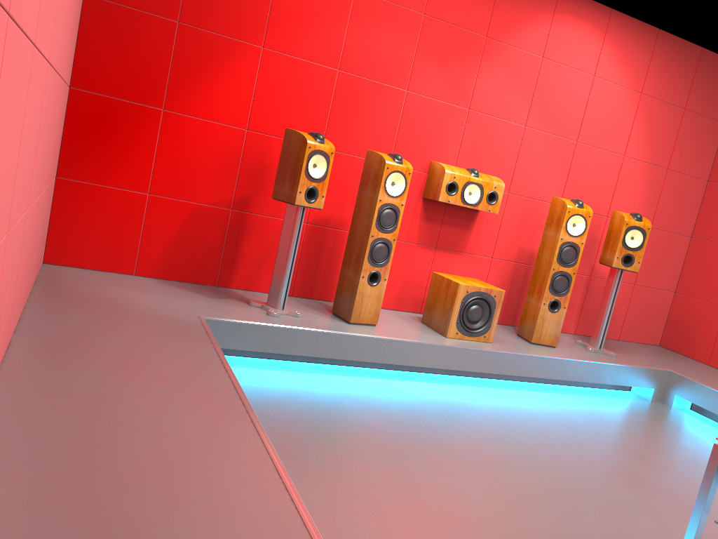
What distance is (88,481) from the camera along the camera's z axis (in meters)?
1.50

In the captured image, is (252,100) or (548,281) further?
(548,281)

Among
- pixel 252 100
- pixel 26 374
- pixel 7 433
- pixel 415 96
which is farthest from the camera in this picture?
pixel 415 96

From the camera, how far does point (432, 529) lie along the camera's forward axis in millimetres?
2118

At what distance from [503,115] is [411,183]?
2.85ft

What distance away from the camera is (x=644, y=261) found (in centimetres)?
531

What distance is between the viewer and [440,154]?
4.36 m

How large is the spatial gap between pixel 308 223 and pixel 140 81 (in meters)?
1.32

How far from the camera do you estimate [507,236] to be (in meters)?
4.72

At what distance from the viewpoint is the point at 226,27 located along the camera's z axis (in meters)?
3.65

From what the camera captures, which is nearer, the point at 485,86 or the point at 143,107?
the point at 143,107

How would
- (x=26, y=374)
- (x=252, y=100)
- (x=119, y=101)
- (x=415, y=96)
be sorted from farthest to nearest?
1. (x=415, y=96)
2. (x=252, y=100)
3. (x=119, y=101)
4. (x=26, y=374)

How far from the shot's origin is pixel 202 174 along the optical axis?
378cm

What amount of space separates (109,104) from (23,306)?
4.57 feet

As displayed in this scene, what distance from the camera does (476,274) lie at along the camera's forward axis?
15.4ft

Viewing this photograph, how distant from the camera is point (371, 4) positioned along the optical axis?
3.95m

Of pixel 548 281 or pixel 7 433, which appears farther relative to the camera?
pixel 548 281

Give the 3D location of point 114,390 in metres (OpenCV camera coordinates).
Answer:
(-0.81, 0.40, 2.05)

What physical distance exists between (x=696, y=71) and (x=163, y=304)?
457 cm

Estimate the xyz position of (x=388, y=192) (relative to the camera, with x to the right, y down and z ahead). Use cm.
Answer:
(17, -45, 365)

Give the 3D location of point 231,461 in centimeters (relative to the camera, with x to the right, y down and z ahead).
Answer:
(-36, 54, 175)

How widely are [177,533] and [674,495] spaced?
2.45 metres

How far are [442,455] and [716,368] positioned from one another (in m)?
3.45
